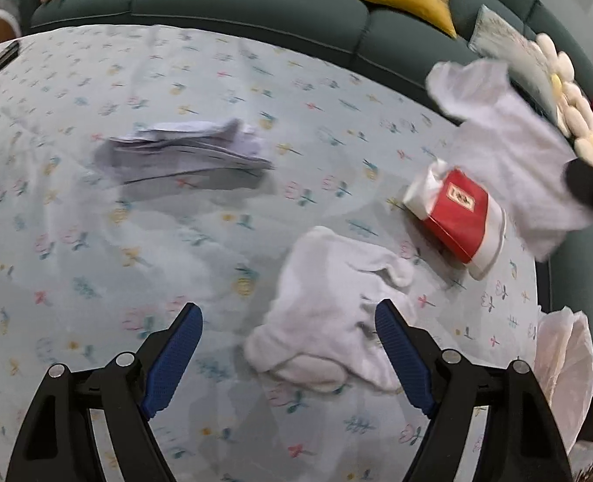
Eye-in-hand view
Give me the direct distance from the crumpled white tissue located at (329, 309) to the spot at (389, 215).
Roughly 9.2cm.
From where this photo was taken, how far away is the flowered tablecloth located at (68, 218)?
Roughly 14.2cm.
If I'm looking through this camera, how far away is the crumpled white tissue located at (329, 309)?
Roughly 15.9cm.
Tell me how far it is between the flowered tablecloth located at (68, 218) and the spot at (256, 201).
Roughly 14.4cm.
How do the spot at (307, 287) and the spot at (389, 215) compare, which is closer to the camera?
The spot at (307, 287).
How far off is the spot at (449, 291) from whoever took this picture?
Roughly 19.0cm.
